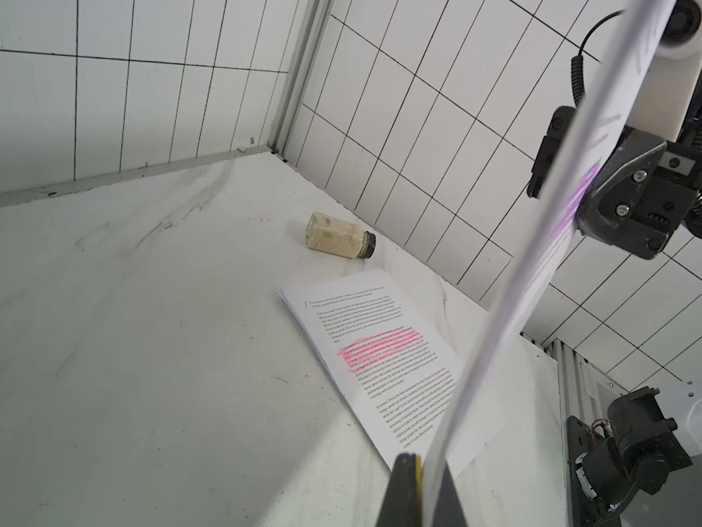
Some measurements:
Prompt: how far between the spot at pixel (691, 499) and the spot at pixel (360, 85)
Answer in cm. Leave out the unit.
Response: 88.5

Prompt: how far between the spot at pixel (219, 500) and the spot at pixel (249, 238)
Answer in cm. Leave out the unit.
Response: 32.2

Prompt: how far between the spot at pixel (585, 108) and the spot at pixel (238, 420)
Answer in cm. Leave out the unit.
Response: 37.1

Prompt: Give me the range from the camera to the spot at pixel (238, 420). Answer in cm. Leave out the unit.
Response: 36.1

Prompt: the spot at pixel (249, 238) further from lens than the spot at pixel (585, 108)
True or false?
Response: true

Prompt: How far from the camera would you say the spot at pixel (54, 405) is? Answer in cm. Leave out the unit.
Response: 32.3

